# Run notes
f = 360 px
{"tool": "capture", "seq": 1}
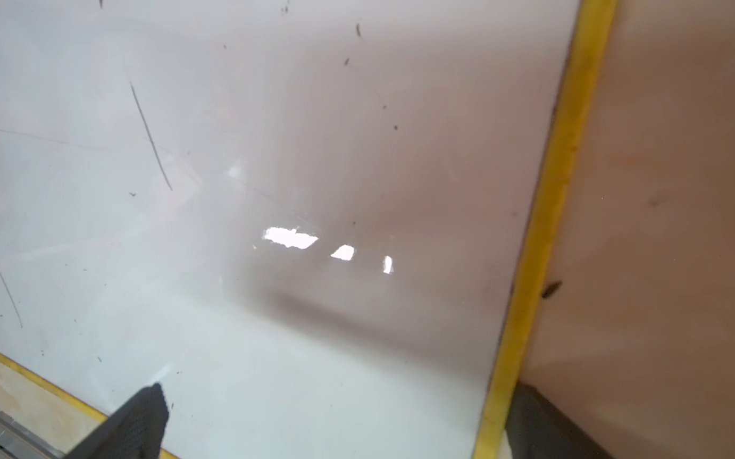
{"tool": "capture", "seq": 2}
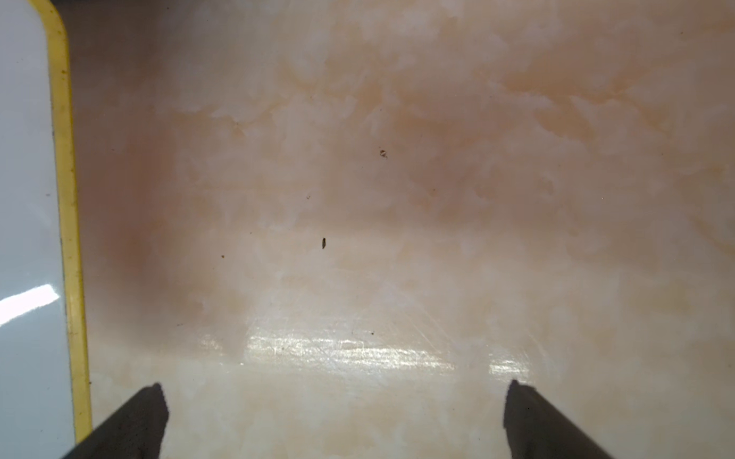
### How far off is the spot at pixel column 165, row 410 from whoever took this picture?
about 3.8 inches

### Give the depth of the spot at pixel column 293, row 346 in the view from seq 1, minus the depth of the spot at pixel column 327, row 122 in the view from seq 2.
-3.0 inches

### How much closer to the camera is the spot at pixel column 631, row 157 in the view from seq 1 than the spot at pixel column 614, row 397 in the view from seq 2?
4.5 inches

